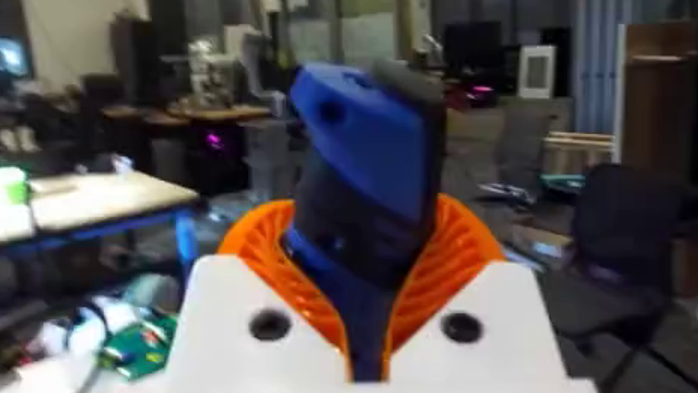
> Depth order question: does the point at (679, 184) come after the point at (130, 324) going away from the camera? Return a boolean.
true
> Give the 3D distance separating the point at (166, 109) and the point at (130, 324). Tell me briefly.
It comes to 5.49m.
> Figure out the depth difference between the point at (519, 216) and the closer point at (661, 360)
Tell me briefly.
Just about 1.32m.
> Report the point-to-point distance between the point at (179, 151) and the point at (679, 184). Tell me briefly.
4.71m
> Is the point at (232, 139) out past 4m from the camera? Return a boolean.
true
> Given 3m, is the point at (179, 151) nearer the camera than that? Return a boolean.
false
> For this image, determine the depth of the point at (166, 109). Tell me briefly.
Close to 6.08m.
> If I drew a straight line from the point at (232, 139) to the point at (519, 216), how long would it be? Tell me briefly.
The distance is about 3.08m.
